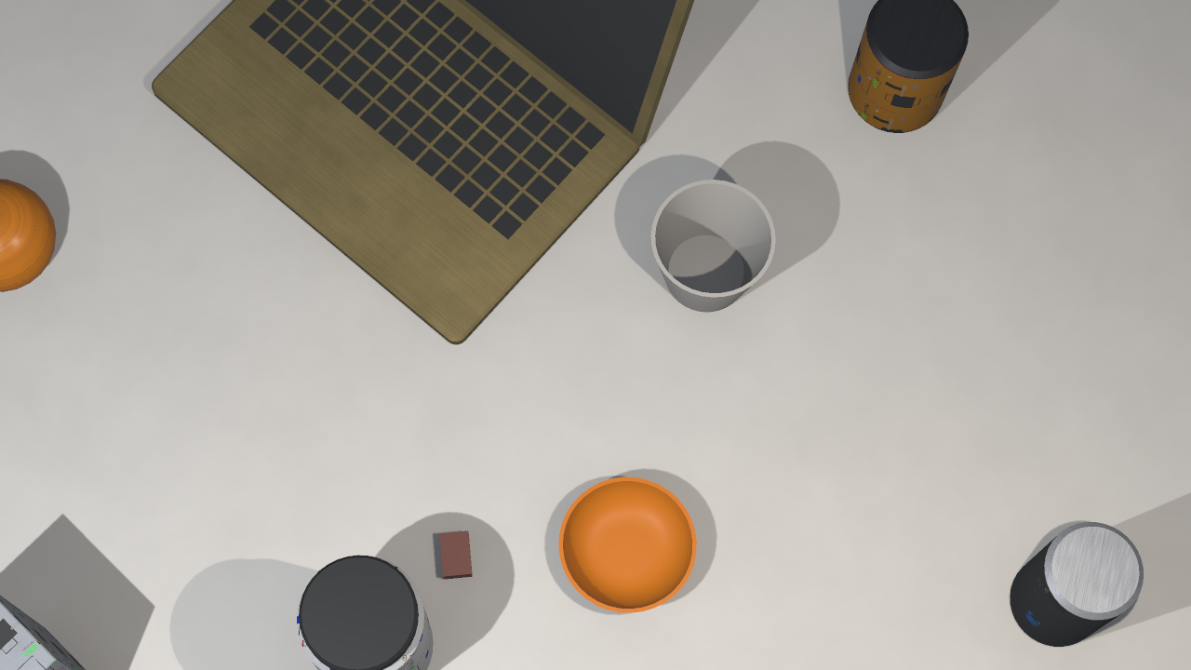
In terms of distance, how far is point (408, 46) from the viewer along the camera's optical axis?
64.98 inches

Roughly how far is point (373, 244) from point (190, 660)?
1.084 ft

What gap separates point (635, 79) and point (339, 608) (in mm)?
447

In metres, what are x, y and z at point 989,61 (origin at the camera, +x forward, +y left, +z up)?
(1.670, -0.305, 0.211)

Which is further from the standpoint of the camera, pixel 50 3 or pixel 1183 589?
pixel 50 3

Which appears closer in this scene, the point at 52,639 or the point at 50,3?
the point at 52,639

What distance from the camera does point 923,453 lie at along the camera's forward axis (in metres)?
1.578

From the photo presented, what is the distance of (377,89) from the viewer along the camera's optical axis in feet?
5.379

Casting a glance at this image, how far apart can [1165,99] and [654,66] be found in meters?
0.414

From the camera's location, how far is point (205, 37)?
165.0 centimetres

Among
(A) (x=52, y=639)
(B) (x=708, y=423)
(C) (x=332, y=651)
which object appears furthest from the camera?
(B) (x=708, y=423)

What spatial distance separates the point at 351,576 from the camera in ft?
4.608

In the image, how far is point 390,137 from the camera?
162.8 cm

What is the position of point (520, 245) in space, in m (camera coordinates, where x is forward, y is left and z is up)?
(1.606, 0.056, 0.067)

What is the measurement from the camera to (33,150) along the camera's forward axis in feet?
5.359

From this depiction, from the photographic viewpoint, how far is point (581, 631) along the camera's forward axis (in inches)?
60.41

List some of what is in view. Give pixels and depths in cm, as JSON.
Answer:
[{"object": "cup", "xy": [712, 243], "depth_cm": 161.8}, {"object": "bowl", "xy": [627, 544], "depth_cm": 154.9}]

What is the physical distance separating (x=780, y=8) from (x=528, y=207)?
0.258 meters
